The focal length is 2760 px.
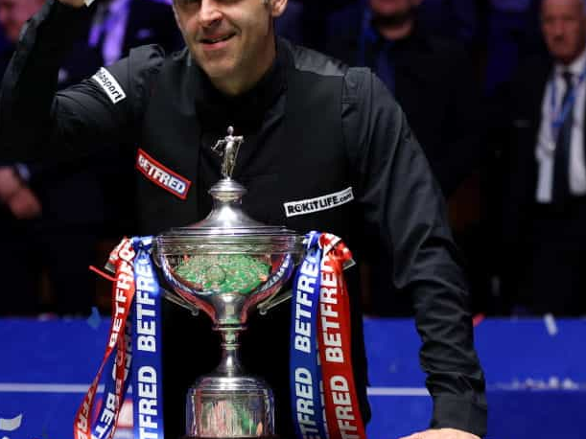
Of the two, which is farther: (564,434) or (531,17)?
(531,17)

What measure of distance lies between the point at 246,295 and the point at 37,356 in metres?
4.77

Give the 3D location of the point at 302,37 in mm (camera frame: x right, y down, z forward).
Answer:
(48, -909, 13808)

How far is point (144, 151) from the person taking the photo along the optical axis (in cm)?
619

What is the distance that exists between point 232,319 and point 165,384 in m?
0.76

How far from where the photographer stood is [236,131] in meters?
6.17

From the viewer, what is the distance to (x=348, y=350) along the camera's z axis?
18.1 ft

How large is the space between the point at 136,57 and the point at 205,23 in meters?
0.76

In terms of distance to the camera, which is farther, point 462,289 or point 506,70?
point 506,70

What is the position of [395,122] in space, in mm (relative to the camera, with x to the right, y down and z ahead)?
(223, -212, 6007)

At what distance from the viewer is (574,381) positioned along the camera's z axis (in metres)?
9.49

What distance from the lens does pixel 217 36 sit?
570 centimetres

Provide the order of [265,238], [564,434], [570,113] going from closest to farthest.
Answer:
[265,238] < [564,434] < [570,113]

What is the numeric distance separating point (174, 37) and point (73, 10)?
8280 mm

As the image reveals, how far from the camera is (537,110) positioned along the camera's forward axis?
13.1m

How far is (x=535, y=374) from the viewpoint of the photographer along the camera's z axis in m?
9.56

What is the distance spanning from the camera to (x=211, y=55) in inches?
225

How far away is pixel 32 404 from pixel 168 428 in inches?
155

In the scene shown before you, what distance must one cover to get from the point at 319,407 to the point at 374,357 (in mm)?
4225

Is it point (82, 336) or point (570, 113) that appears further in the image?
point (570, 113)

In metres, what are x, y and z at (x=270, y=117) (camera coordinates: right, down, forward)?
(-0.05, -0.23, 6.15)

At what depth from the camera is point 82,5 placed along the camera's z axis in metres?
5.57

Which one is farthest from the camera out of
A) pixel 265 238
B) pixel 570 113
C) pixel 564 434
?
pixel 570 113
